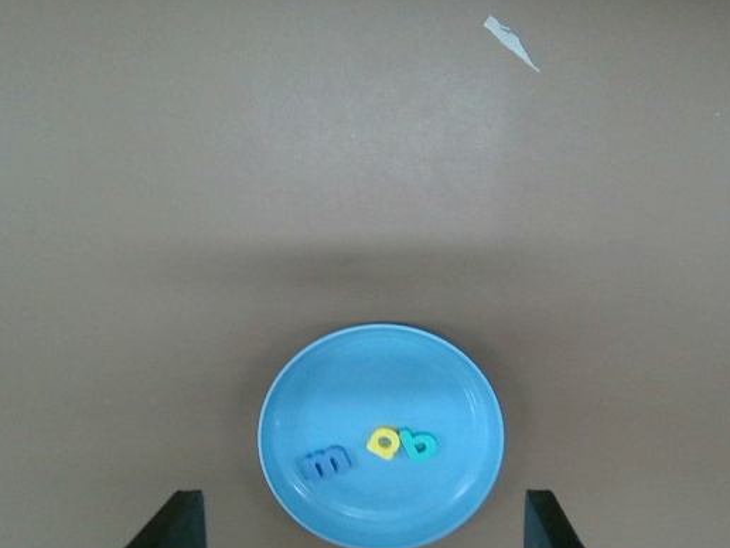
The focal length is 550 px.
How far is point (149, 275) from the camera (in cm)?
43.7
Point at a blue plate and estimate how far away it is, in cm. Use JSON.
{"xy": [382, 424], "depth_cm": 46.0}
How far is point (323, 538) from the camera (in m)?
0.454
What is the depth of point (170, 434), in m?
0.464
